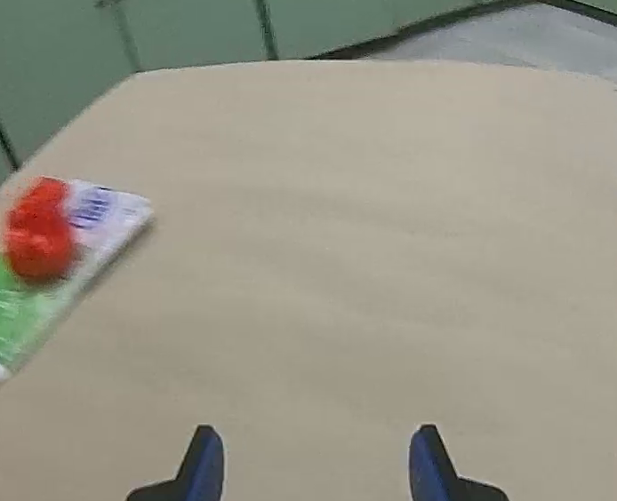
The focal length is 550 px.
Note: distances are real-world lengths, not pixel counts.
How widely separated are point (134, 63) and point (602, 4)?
5.927ft

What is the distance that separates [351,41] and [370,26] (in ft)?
0.30

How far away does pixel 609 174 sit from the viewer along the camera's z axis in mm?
318

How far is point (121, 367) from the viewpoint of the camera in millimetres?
272

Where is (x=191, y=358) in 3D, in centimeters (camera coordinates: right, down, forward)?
(-5.9, 5.4, 26.8)

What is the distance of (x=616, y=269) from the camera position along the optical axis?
0.847ft

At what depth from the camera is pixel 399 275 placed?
0.28m

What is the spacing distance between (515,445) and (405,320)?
8.4cm

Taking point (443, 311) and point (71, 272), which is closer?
point (443, 311)

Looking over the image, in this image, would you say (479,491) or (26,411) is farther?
(26,411)

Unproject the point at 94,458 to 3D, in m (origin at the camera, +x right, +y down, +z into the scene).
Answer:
(-0.102, 0.096, 0.231)

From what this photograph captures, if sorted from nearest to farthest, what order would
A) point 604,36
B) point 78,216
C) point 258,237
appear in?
point 258,237 → point 78,216 → point 604,36

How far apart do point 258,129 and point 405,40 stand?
166.4cm

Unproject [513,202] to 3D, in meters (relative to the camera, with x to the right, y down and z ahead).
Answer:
(0.123, -0.031, 0.313)

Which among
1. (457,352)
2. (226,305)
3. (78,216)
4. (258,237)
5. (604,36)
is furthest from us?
(604,36)

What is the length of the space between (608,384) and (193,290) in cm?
22.3

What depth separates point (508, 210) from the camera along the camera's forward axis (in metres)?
0.31

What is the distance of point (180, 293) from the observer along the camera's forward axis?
1.004ft

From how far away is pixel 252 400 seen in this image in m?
0.24

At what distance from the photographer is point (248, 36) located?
161.2 cm

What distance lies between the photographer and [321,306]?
27.9 centimetres

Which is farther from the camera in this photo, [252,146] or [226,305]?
[252,146]

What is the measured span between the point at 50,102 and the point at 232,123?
3.925 ft
